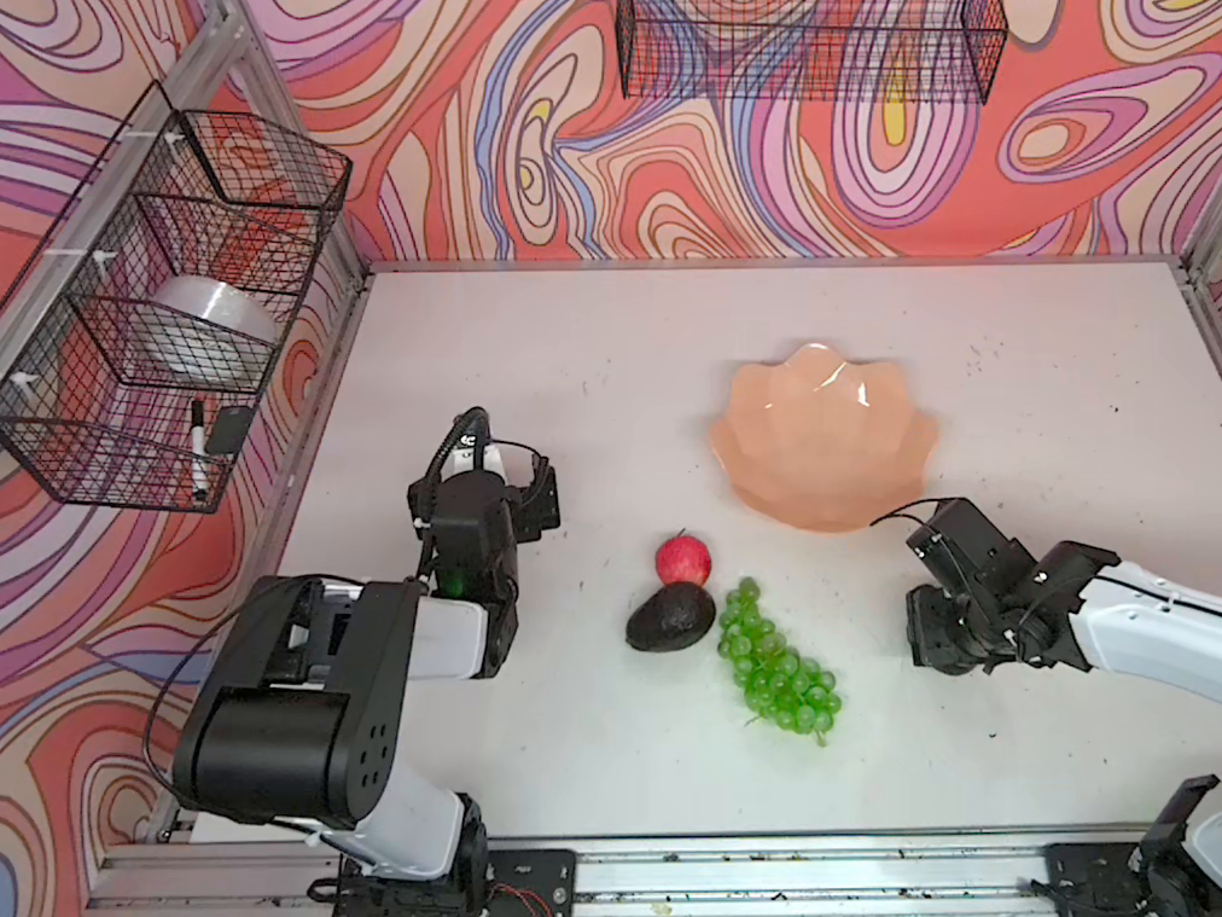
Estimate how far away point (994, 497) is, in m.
1.017
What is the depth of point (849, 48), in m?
1.045
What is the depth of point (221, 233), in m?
0.789
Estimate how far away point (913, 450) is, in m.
1.015
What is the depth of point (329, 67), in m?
1.033
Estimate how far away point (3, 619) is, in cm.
67.5
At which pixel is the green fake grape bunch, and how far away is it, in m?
(796, 692), 0.822 m
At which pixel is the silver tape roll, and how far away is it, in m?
(250, 315), 0.753 m
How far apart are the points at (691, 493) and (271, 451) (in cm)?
51.0
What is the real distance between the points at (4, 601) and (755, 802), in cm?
63.3
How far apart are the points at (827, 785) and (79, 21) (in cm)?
94.4
